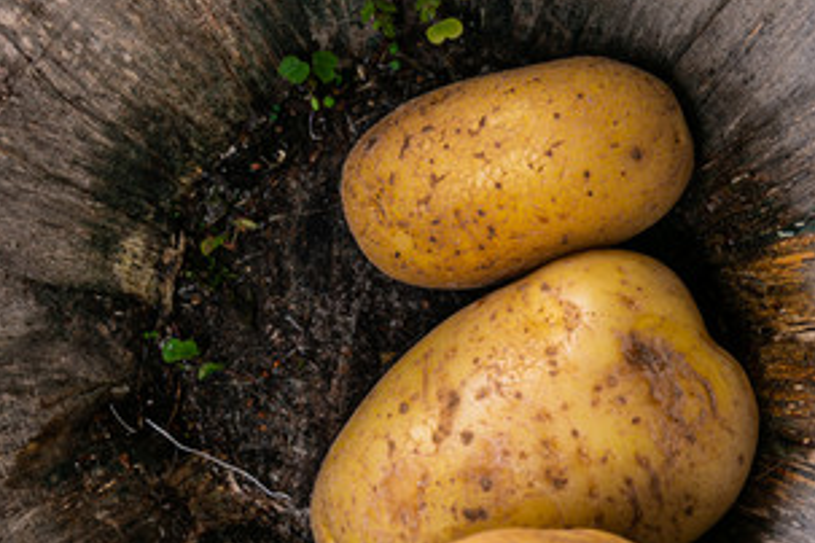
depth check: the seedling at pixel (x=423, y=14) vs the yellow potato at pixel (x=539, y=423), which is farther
the seedling
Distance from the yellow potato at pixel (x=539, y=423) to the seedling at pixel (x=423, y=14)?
roughly 0.105 meters
